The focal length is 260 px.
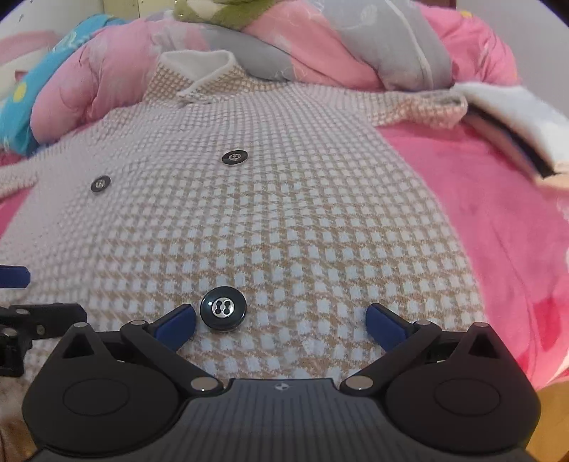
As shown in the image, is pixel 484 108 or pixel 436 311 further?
pixel 484 108

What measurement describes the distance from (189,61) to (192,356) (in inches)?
20.87

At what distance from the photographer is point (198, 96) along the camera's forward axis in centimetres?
44.2

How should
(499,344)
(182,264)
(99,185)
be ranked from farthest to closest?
(99,185), (182,264), (499,344)

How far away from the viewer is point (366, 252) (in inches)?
6.83

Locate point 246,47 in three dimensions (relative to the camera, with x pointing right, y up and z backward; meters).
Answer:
(-0.070, 0.391, -0.418)

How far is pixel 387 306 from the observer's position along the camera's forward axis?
0.147 metres

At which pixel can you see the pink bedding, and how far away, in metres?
(480, 198), 0.235 metres

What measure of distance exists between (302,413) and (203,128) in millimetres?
376

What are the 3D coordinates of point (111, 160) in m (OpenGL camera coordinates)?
(-0.244, 0.120, -0.309)

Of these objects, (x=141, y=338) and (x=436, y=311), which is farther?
(x=436, y=311)

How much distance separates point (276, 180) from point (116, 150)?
0.283 metres

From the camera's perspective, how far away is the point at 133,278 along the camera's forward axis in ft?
0.545

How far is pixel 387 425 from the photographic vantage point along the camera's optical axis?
42 millimetres

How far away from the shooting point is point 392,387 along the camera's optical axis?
2.05 inches

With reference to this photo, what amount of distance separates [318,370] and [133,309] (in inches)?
4.77

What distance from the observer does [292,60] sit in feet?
1.435

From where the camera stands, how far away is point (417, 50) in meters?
0.405
